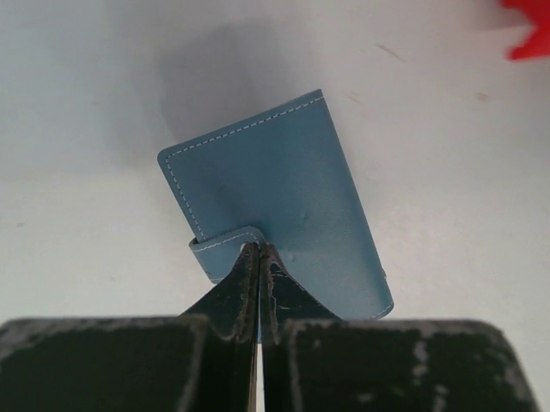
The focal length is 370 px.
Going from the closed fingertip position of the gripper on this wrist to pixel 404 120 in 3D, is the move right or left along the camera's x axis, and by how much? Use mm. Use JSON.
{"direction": "right", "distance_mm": 75}

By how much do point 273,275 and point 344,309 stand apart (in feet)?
0.228

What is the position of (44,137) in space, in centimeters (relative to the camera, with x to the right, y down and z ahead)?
(-11.6, -3.4, 18.1)

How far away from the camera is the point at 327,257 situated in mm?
156

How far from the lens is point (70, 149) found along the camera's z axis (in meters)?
0.184

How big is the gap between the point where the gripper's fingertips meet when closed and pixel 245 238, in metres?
0.008

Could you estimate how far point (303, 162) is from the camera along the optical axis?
0.145m

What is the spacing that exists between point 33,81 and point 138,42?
54mm

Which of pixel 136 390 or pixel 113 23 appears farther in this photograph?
pixel 113 23

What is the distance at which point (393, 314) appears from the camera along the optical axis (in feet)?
0.782

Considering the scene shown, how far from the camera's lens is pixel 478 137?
207 mm

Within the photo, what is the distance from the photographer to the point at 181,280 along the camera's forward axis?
21.4 cm

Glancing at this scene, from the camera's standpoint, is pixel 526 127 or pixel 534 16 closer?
pixel 534 16

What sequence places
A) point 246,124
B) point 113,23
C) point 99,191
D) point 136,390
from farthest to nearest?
1. point 99,191
2. point 113,23
3. point 246,124
4. point 136,390

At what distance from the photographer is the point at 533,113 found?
20.6 cm

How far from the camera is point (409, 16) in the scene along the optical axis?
183mm

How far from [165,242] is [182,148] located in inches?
3.07

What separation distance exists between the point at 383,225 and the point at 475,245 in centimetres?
6.2

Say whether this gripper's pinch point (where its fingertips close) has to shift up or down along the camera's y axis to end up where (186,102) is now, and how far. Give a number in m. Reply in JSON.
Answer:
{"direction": "up", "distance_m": 0.070}

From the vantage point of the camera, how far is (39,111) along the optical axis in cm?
17.7

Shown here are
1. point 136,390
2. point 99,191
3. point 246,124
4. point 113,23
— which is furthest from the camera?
point 99,191

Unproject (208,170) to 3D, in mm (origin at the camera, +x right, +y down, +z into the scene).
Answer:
(-27, -14, 146)

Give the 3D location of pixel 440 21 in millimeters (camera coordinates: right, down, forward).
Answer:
(82, -92, 185)

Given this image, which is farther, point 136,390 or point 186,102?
point 186,102

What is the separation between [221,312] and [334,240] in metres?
0.084

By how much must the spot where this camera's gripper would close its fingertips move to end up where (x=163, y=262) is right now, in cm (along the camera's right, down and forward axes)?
(-5.8, 1.4, 6.0)

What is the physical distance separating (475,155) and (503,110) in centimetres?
2.7
